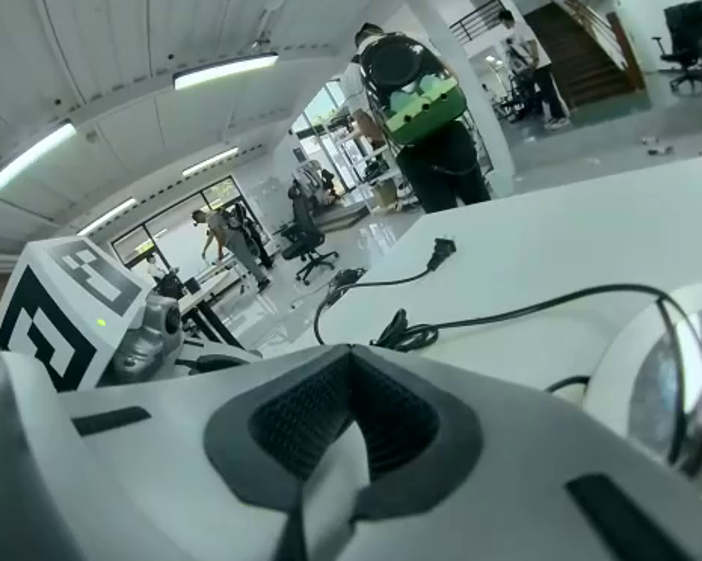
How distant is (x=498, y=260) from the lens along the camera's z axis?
0.211 meters

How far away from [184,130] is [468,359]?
4.297 metres

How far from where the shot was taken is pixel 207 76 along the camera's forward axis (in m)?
1.433

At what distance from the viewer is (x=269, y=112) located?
3588 millimetres

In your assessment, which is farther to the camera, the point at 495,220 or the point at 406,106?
the point at 406,106

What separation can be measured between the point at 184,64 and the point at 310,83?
2.365 meters

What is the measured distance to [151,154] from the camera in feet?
8.525

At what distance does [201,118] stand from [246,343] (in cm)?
332.4

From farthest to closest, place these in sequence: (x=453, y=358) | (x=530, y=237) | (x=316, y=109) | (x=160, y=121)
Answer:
(x=316, y=109), (x=160, y=121), (x=530, y=237), (x=453, y=358)

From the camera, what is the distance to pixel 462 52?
62.93 inches

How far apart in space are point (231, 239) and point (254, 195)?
71.79 inches

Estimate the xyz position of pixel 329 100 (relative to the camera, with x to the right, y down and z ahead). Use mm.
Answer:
(-488, -4010, 4118)

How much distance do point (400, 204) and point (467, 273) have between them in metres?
3.156

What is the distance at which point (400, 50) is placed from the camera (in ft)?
1.755

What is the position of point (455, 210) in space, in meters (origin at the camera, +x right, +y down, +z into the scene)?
(0.183, -0.118, 0.364)

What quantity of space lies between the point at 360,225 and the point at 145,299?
3.844 metres

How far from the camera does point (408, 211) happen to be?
3.133 m

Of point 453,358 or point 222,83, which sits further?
point 222,83

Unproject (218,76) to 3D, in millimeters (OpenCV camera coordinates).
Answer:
(-1365, -1979, 1519)

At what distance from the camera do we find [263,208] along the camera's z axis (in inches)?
184.92

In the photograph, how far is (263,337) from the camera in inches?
89.39

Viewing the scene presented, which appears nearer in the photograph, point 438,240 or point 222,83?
point 438,240

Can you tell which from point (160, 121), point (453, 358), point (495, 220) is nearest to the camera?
point (453, 358)
